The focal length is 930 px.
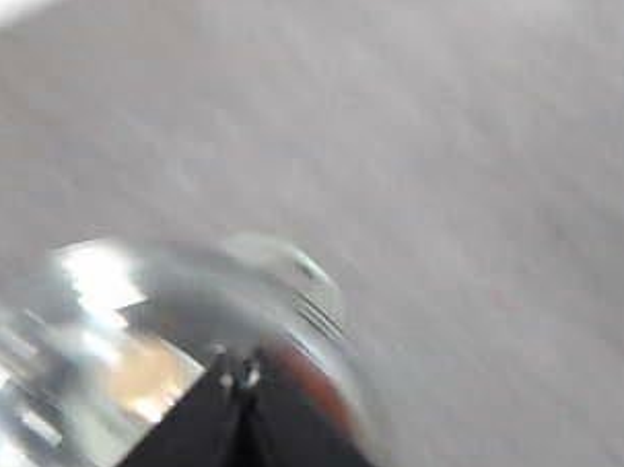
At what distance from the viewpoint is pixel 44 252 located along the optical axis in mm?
703

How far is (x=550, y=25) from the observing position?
0.94 m

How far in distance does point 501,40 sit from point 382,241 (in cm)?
29.2

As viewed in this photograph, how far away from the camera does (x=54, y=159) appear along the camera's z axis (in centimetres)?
76.6

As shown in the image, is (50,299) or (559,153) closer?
(50,299)

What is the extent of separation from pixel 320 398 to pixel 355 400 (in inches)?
0.95

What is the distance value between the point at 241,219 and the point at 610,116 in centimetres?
35.4

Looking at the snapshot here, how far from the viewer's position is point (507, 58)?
2.952ft

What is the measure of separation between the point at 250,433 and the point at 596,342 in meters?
0.63

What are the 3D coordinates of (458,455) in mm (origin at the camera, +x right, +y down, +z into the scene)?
(95, 145, 628)

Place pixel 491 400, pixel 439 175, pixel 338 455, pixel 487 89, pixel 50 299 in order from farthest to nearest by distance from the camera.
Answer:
pixel 487 89, pixel 439 175, pixel 491 400, pixel 50 299, pixel 338 455

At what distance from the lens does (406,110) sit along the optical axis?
84.4cm

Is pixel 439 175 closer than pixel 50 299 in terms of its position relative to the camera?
No

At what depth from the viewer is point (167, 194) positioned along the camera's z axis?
0.75 m

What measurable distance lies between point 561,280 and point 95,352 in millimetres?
373

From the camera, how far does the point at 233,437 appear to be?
107mm

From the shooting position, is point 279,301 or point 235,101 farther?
point 235,101

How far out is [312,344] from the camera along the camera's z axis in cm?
51.8

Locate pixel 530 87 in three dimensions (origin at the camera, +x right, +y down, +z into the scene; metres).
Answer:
(0.200, -0.135, 0.875)

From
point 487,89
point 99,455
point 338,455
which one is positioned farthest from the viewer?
point 487,89

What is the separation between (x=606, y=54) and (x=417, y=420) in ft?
1.50

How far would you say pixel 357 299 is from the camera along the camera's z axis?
704 mm

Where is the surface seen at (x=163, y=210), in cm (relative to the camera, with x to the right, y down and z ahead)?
(-11.9, -1.8, 74.2)
